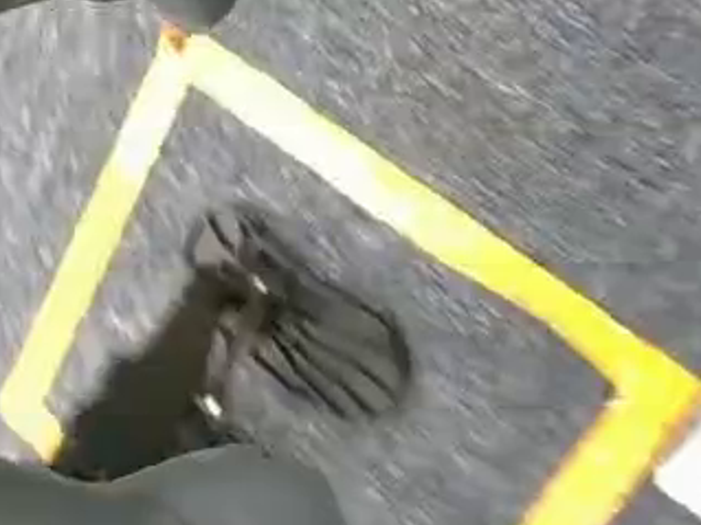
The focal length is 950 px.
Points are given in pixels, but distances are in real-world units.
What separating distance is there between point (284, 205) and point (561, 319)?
0.799 ft

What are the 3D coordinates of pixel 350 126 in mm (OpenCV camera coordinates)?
(-1, -109, 746)

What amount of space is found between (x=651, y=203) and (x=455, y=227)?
145 millimetres

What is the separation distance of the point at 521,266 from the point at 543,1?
193mm

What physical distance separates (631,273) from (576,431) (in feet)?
0.408

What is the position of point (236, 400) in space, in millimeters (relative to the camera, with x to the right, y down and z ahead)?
(-100, 120, 833)

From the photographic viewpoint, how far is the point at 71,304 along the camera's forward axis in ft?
2.996

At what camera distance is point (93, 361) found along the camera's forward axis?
91.8 cm

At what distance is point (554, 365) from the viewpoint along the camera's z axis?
69.7 cm

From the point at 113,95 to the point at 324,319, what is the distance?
0.948ft

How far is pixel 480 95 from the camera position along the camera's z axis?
0.698 meters

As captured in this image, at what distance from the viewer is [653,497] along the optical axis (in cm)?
67.4

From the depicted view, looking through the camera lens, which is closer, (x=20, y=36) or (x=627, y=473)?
(x=627, y=473)

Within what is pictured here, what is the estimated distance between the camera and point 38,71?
0.886 m

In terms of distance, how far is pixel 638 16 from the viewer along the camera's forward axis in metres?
0.634

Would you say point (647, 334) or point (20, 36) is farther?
point (20, 36)

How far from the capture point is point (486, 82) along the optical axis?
2.276 feet

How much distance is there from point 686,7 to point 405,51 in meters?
0.206

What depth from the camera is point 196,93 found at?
2.631 feet

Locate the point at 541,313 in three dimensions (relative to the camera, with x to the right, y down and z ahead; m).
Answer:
(0.139, 0.036, 0.695)
